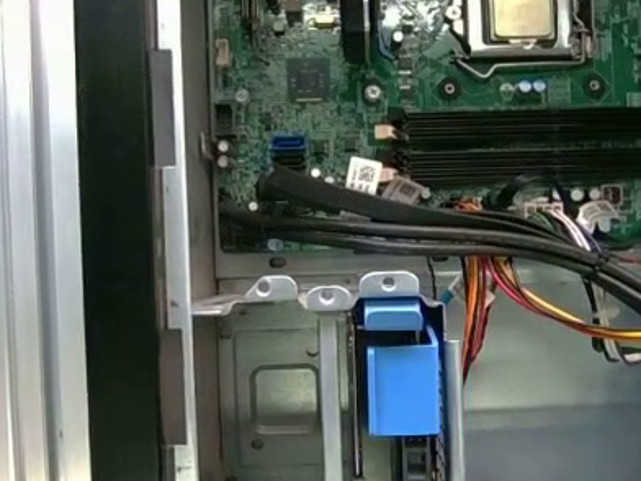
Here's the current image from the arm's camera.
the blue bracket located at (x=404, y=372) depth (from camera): 18.8 cm
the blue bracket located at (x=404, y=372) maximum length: 3.9 cm
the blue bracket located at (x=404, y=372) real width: 2.1 cm
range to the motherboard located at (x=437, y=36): 32.9 cm
